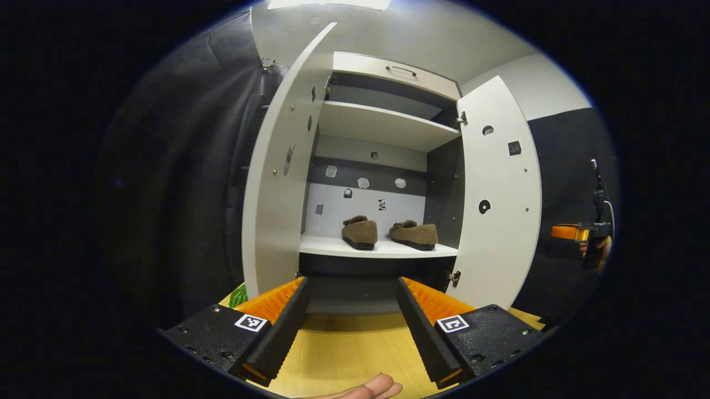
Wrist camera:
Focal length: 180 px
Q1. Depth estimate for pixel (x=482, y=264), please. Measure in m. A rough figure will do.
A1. About 0.34 m

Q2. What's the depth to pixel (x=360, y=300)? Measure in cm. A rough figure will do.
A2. About 44 cm

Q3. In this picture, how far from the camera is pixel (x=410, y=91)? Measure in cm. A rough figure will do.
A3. About 48 cm

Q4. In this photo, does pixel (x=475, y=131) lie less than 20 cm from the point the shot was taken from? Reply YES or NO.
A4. NO

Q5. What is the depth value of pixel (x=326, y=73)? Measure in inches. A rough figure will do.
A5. About 13 in

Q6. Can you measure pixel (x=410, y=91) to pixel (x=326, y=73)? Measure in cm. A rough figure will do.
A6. About 31 cm

